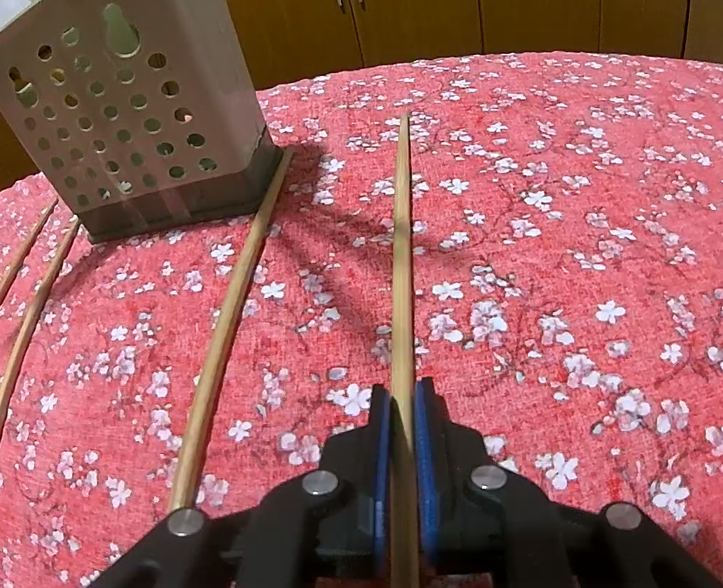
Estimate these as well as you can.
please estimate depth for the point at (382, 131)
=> By my estimate, the point at (382, 131) is 23.5 centimetres from the camera.
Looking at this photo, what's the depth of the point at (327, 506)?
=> The distance from the camera to the point at (327, 506) is 7.4 centimetres.
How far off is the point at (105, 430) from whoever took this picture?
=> The point at (105, 430) sits 14.5 centimetres from the camera.
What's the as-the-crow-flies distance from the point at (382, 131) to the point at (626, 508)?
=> A straight line from the point at (382, 131) to the point at (626, 508) would be 22.1 centimetres long.
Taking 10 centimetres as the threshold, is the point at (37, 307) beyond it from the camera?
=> yes
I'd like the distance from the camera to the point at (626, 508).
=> The range from the camera to the point at (626, 508) is 6.3 centimetres.
